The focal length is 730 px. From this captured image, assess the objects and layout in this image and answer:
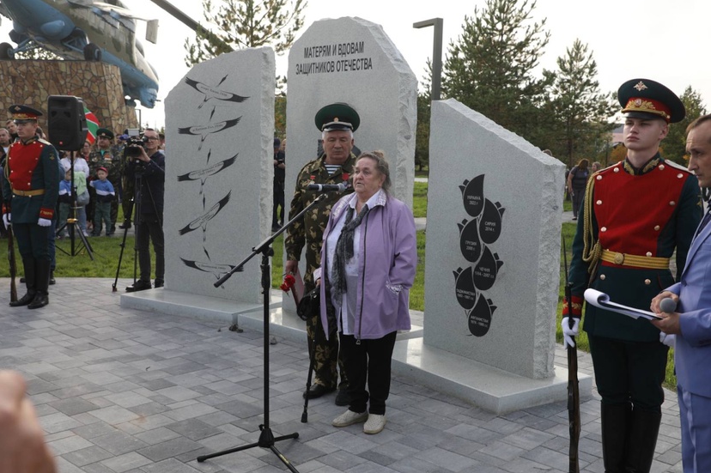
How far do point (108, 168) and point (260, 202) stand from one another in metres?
8.59

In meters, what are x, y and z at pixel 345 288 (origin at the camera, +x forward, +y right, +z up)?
(4.56, -0.06, -0.32)

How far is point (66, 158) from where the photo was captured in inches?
580

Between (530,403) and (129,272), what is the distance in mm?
7494

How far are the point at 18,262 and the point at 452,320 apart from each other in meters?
8.48

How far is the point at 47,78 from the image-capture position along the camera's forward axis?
26.7 m

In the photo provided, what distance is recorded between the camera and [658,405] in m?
3.48

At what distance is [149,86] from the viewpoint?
36000mm

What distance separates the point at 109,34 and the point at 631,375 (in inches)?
1279

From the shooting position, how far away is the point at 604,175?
11.8 ft

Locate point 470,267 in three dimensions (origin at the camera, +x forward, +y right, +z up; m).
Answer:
(5.72, 0.90, -0.24)

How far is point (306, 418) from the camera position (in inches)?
188

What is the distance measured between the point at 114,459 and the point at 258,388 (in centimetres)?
147

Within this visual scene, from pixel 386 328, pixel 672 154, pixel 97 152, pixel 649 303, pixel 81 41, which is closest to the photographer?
pixel 649 303

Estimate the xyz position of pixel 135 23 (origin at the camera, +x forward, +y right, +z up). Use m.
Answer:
(33.88, -10.17, 9.83)

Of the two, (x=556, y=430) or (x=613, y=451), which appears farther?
(x=556, y=430)

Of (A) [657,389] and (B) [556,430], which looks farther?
(B) [556,430]

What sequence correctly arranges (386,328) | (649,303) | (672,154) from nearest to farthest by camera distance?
1. (649,303)
2. (386,328)
3. (672,154)

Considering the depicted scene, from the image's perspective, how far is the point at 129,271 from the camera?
1104 cm

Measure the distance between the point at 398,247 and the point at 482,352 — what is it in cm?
161

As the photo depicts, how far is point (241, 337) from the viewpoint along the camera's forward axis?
22.9ft

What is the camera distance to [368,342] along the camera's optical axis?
182 inches
